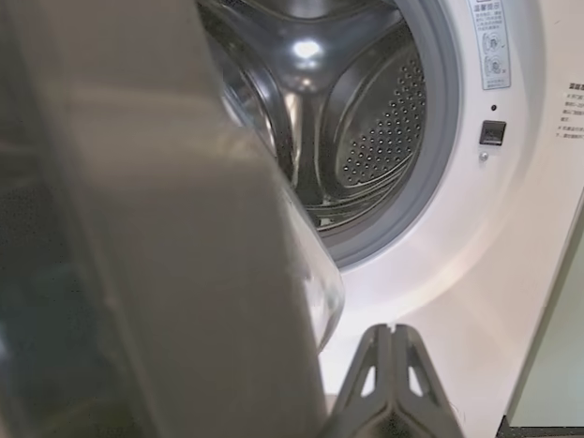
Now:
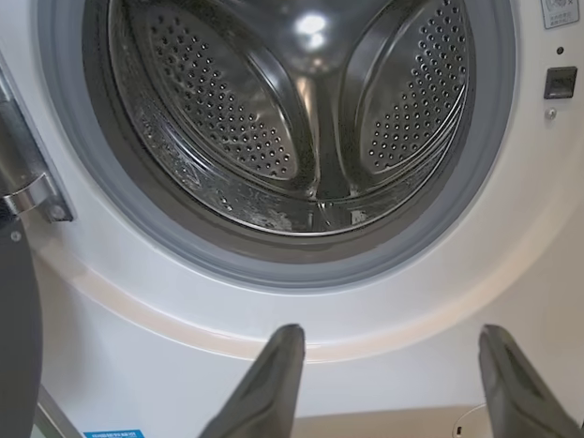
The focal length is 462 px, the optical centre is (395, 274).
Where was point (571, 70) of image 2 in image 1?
[501, 124]
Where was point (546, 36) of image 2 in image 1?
[484, 94]
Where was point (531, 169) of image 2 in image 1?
[465, 198]
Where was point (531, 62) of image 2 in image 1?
[470, 113]
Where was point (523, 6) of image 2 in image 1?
[467, 70]
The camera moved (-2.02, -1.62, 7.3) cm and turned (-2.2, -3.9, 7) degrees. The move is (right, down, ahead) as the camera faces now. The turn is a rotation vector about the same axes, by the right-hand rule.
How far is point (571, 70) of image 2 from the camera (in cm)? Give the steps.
Match in image 1: (501, 124)
Lens distortion: small
Without the rotation = (501, 124) rotated by (2.2, 3.9, -7) degrees = (515, 87)
Disparity in x = 515 - 571 = -56 px
Pixels from centre = 515 - 395 = 120 px
Depth = (focal length × move right - pixels from centre × move ahead) / disparity = (462 × (-2.02) - 120 × 7.3) / (-56) = (-933.24 - 876) / (-56) = -1809.24 / (-56) = 32.3 cm
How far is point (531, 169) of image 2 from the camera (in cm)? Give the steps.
Match in image 1: (465, 198)
Lens distortion: small
Without the rotation = (465, 198) rotated by (2.2, 3.9, -7) degrees = (487, 169)
Disparity in x = 487 - 531 = -44 px
Pixels from centre = 487 - 395 = 92 px
Depth = (focal length × move right - pixels from centre × move ahead) / disparity = (462 × (-2.02) - 92 × 7.3) / (-44) = (-933.24 - 671.6) / (-44) = -1604.84 / (-44) = 36.5 cm
